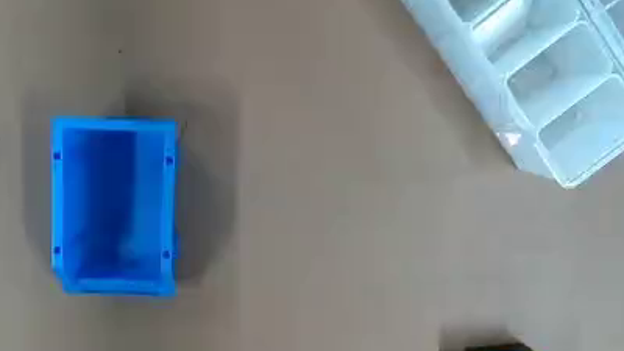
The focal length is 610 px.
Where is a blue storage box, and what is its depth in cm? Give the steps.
Pixel: (113, 166)
Edges: (53, 206), (174, 207)
Apparent size = √((174 - 53)² + (207 - 206)²) = 121 px
True size ≈ 11.2 cm
Depth = focal length × true size / apparent size = 610 × 11.2 / 121 = 56.5 cm
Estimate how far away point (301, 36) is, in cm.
61.3
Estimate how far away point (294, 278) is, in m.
0.652
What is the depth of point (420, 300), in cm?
65.7
